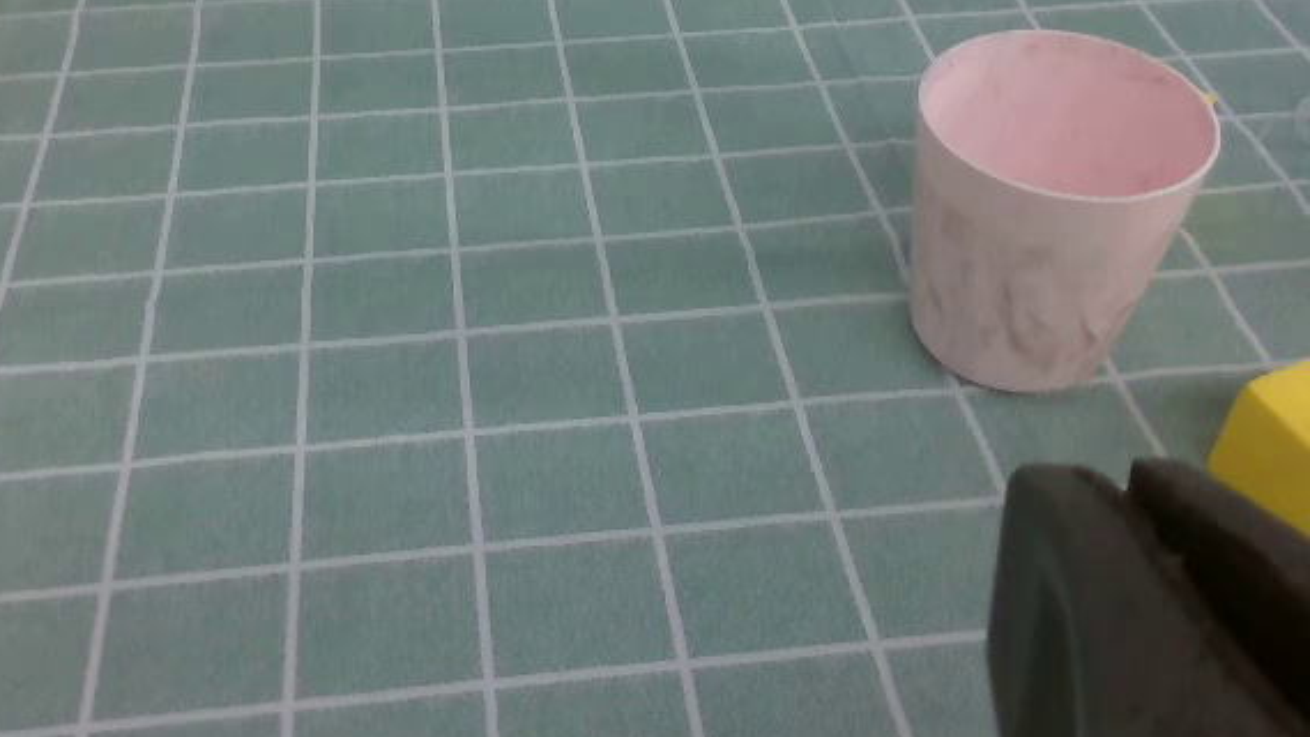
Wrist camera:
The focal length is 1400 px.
If the items were numbered upward starting from the bottom of the picture, which of the pink cup or the yellow block at pixel 1260,454 gets the larger number?
the pink cup
To tow the pink cup closer to the centre of the photo, which side of it should the rope be tied to, left or right?
left
